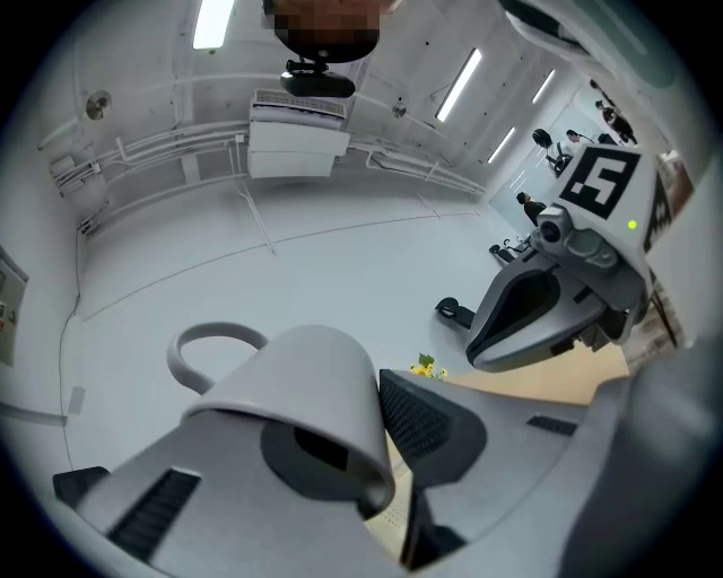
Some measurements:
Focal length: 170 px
(1) Pixel x=406, y=336: more than 0.9m from the lens or not? Yes or no?
Solution: Yes.
(2) Depth comparison between pixel x=288, y=145 and pixel x=482, y=182: which is farther?
Solution: Pixel x=482, y=182.
(3) From where the camera stands, is pixel x=314, y=226 or pixel x=376, y=306 closer?
Solution: Pixel x=376, y=306.
(4) What depth does the camera see pixel x=302, y=237 at? A rough figure will do.
Solution: 1.3m.
(5) Tell me the distance from the camera to pixel x=250, y=209. A rough figure will do.
Solution: 1.2m.
